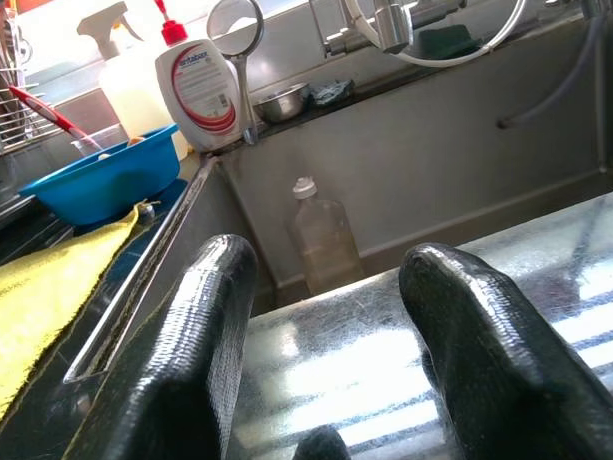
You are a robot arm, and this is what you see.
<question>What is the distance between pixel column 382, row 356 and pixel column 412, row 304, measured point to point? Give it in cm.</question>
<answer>roughly 2.0 centimetres</answer>
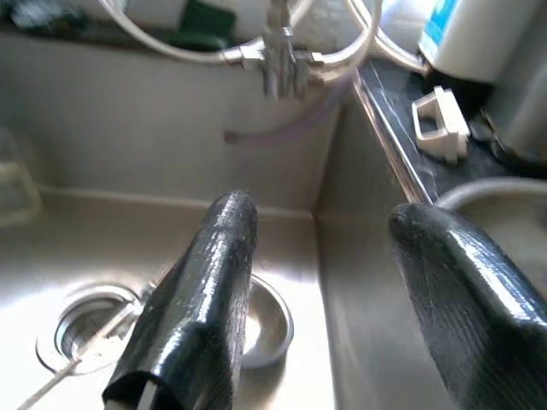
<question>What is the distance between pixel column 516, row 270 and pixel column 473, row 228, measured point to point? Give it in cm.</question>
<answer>roughly 1.3 centimetres</answer>
